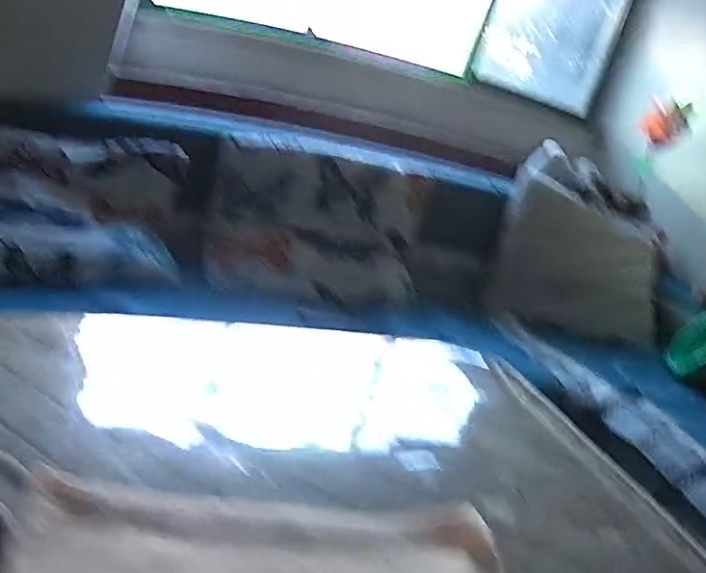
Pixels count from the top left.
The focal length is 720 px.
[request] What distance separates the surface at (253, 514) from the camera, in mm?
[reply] Roughly 404 mm from the viewpoint.
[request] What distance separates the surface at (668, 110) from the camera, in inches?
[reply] I'd estimate 92.7 in.
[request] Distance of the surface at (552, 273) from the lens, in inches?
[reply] Maybe 85.2 in.
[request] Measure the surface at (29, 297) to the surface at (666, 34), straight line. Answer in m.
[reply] I'd say 2.589 m.
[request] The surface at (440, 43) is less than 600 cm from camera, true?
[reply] yep
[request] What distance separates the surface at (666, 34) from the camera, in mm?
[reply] Approximately 2739 mm.
